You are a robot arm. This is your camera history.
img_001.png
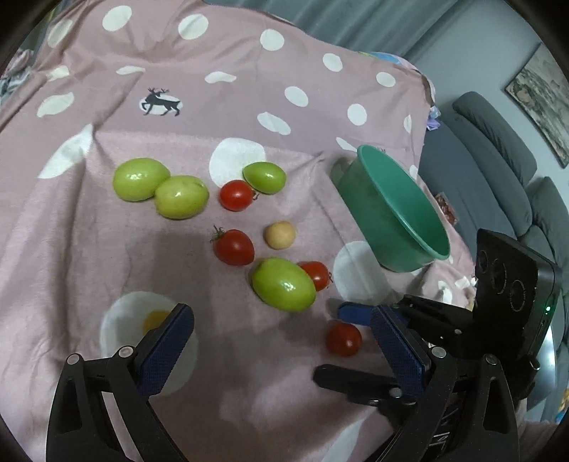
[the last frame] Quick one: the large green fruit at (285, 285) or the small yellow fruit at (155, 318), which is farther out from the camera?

The large green fruit.

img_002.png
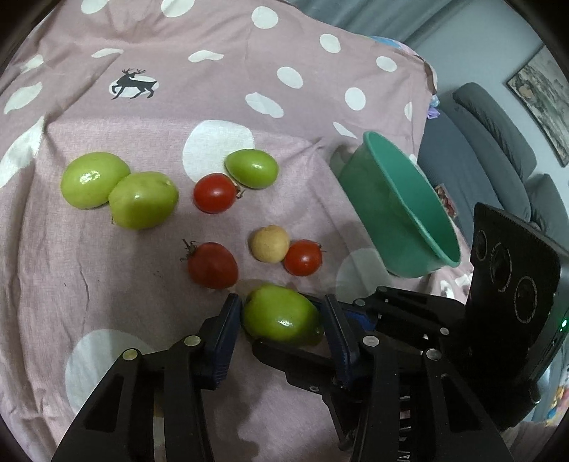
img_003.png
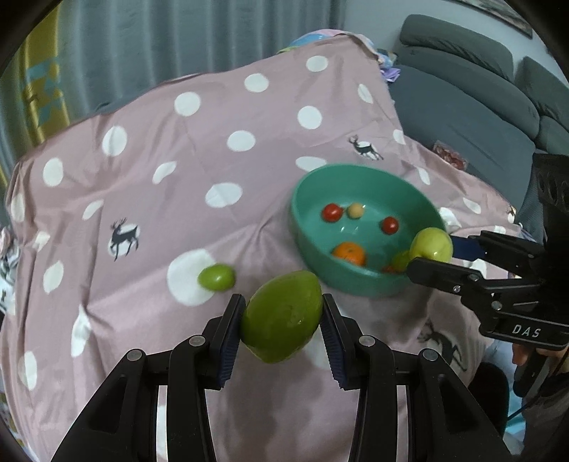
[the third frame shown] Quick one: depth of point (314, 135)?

20.7 in.

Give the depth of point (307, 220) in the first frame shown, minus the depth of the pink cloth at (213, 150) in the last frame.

-9.0 in.

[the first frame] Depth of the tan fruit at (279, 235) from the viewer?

7.4 in.

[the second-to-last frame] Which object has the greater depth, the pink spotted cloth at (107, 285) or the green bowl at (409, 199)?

The green bowl.

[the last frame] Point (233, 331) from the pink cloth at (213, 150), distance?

18.7 in.

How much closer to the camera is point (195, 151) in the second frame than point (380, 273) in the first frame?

1.9 in.

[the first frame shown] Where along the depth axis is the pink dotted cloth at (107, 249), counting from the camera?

4.8 in.

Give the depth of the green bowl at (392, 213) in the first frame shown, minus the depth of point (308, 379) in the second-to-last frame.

4.9 in.

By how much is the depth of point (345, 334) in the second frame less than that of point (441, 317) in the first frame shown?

2.3 in.

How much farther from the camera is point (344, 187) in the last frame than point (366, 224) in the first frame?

3.4 in.

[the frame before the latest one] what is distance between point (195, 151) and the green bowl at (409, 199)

13.0 in.

